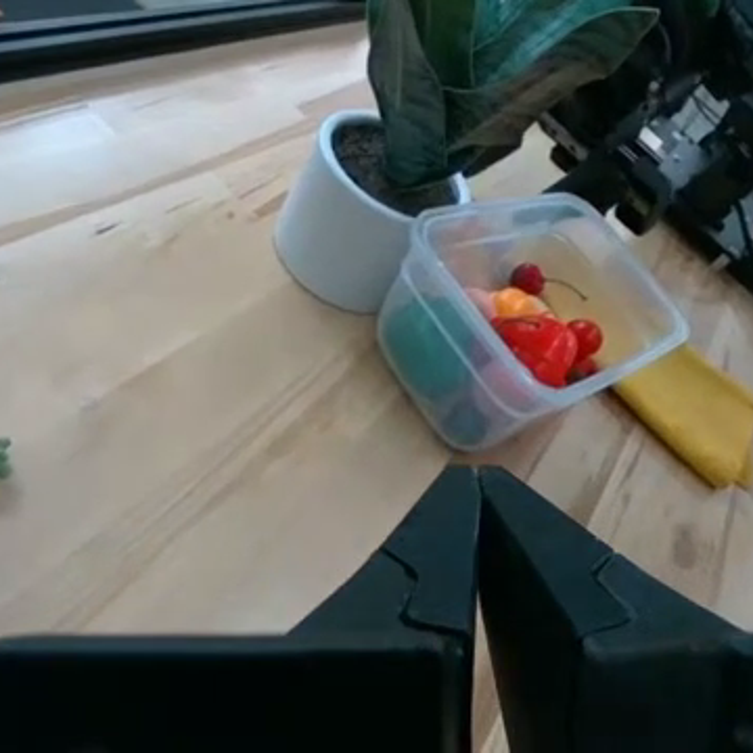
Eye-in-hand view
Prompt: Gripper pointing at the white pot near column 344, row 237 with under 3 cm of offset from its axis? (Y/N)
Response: N

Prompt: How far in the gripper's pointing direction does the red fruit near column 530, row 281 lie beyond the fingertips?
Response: 36.3 cm

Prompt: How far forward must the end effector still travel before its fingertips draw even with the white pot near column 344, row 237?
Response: 27.1 cm

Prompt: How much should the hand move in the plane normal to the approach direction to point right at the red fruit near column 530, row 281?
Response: 6.1 cm to the right, 3.8 cm down

